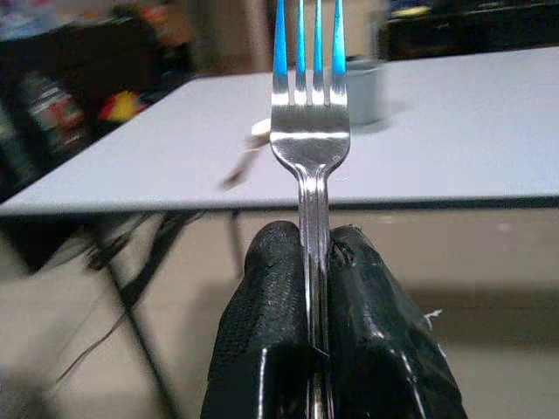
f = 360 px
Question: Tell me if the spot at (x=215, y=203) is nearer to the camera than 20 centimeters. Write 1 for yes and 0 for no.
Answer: 0

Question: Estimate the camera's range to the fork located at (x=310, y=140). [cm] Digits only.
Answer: 11.7

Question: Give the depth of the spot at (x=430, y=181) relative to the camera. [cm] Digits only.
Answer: 38.7

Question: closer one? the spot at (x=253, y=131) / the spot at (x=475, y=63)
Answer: spot at (x=253, y=131)

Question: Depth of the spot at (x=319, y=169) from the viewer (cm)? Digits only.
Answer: 11.0

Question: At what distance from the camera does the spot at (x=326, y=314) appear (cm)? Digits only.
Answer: 7.6

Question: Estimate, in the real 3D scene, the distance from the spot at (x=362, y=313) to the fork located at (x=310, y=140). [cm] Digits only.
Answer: 6.9

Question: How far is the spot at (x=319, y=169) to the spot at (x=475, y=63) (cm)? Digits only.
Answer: 96.5

